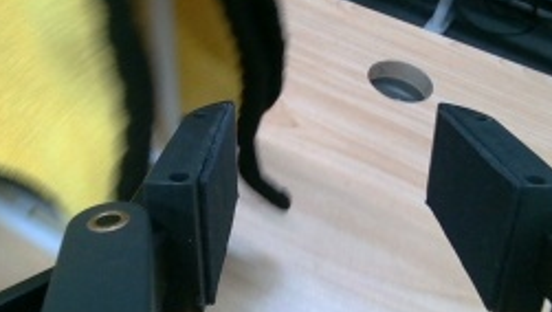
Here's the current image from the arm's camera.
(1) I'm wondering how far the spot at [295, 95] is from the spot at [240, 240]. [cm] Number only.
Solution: 12.1
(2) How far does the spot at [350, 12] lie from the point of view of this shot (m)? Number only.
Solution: 0.412
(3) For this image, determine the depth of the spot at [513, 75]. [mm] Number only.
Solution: 372
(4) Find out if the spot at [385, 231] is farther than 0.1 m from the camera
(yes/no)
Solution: yes
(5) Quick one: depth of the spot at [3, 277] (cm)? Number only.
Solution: 22.2
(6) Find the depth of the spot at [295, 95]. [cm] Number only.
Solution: 32.8
